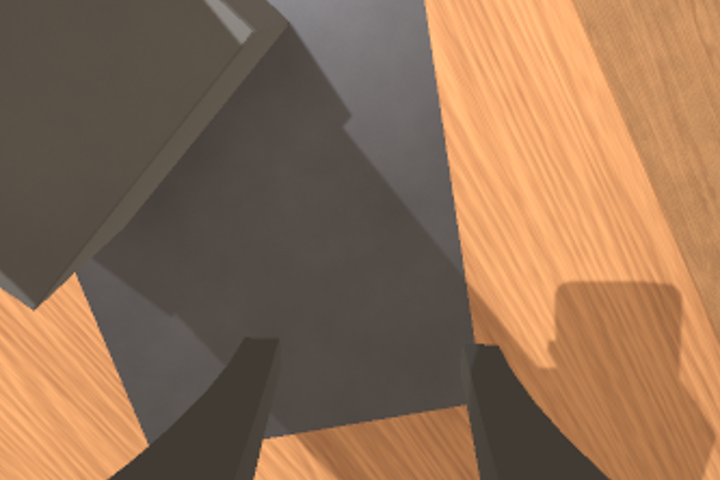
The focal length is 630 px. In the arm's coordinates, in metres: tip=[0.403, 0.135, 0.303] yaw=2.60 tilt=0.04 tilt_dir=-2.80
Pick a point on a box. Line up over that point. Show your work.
Box: at (55, 72)
Where the gripper would land: (367, 126)
Offset right in the image: about -0.098 m
Offset up in the image: about 0.031 m
Image right, in the arm's axes = (cos(yaw), sin(yaw)) = (cos(2.60), sin(2.60)) = (-0.857, 0.516)
Image up, in the arm's axes = (-sin(yaw), cos(yaw)) = (-0.516, -0.857)
Move = offset right * image right + offset up * image up = -0.098 * (-0.857, 0.516) + 0.031 * (-0.516, -0.857) = (0.068, -0.077) m
Target = tip + move = (0.403, 0.135) + (0.068, -0.077) = (0.471, 0.058) m
Length of the move = sqrt(0.068^2 + (-0.077)^2) = 0.103 m
Lined up to begin with (within 0.02 m)? 0.103 >= 0.02, so no
